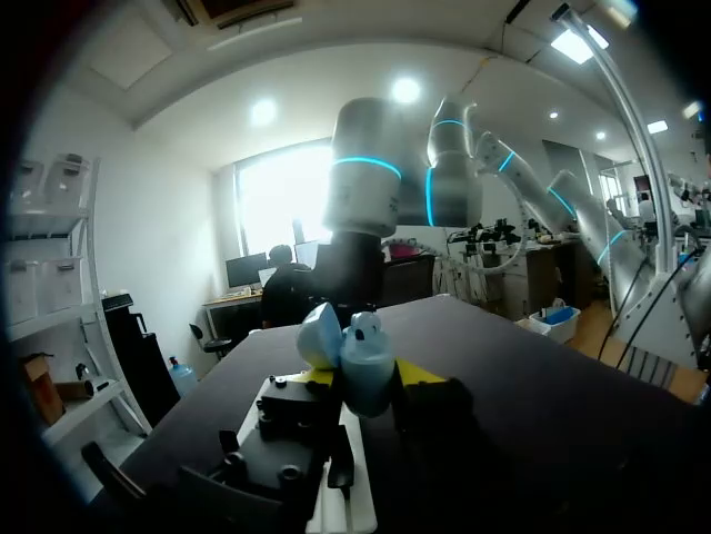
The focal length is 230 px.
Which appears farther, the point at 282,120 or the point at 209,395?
the point at 282,120

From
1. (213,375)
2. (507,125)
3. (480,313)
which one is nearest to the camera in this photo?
(213,375)

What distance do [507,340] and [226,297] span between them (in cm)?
249.5

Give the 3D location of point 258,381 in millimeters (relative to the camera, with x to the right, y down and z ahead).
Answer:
(-203, 205, 374)

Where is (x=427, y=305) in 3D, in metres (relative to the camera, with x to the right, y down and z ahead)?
(0.185, 0.100, 0.686)

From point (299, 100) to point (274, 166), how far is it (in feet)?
3.507

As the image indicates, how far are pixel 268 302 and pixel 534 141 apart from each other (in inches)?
174.34

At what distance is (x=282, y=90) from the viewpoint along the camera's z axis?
1.536 meters

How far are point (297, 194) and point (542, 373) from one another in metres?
2.907

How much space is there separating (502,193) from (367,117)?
3.196m

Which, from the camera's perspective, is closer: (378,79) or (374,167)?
(374,167)

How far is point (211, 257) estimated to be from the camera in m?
2.352

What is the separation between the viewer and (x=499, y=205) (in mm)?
2700

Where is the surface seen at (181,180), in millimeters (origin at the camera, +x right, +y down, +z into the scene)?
(-2007, -995, 1812)

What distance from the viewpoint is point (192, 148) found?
181.1 cm

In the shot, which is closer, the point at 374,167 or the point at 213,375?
the point at 374,167

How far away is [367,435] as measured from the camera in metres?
0.213

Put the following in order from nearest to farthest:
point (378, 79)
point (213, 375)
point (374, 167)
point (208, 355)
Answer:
point (374, 167) → point (213, 375) → point (378, 79) → point (208, 355)

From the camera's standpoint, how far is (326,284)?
273mm

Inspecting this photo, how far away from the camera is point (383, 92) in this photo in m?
1.880

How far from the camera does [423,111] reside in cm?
230.2

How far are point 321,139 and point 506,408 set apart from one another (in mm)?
3147

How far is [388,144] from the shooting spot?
0.833 ft
